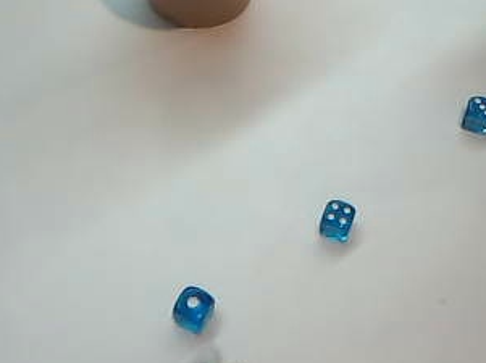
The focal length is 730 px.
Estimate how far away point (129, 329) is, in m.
0.259
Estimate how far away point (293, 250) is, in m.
0.280
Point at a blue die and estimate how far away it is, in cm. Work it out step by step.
Position in the image: (194, 307)
Edges: (183, 328), (203, 289)
Size in pixels = sqrt((203 - 183)^2 + (328 - 289)^2) = 44 px
Real size ≈ 1.4 cm
Depth = focal length * real size / size in pixels = 730 * 1.4 / 44 = 23.2 cm
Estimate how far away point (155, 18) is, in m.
0.348
